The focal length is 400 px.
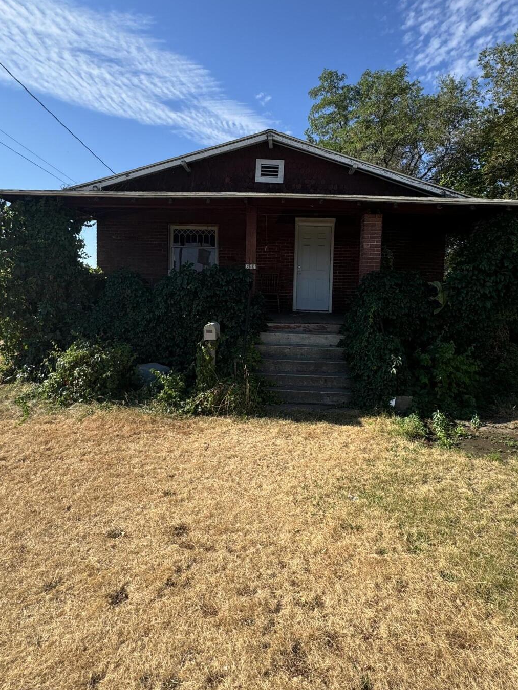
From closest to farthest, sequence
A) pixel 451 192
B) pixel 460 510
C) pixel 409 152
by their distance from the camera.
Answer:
pixel 460 510 → pixel 451 192 → pixel 409 152

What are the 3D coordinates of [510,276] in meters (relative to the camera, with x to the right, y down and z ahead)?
(4.33, -1.22, 6.87)

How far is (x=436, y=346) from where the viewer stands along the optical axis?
22.0 feet

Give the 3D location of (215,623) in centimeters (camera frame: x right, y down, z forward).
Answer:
(-25, 157, 242)

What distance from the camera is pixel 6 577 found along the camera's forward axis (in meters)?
2.77

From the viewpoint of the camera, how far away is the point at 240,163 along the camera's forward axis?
1043 centimetres

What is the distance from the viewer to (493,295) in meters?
6.91

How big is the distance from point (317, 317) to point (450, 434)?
4.48 m

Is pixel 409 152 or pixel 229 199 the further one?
pixel 409 152

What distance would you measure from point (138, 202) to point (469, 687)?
8795 millimetres

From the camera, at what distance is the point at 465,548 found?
313cm

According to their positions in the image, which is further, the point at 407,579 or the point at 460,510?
the point at 460,510

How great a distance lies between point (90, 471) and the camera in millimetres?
4304

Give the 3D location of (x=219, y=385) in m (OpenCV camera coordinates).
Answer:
(-0.61, 0.59, 6.29)

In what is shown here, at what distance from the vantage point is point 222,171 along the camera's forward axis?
10380 mm

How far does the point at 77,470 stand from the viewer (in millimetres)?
4312

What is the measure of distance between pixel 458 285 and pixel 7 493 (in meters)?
7.13

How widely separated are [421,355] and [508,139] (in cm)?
1033

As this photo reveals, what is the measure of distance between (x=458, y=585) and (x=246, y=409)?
3709 millimetres

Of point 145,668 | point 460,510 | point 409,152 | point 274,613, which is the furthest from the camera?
point 409,152

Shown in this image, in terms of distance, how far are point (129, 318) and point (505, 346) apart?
695 cm

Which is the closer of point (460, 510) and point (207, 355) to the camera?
point (460, 510)

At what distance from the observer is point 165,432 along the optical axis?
538 cm
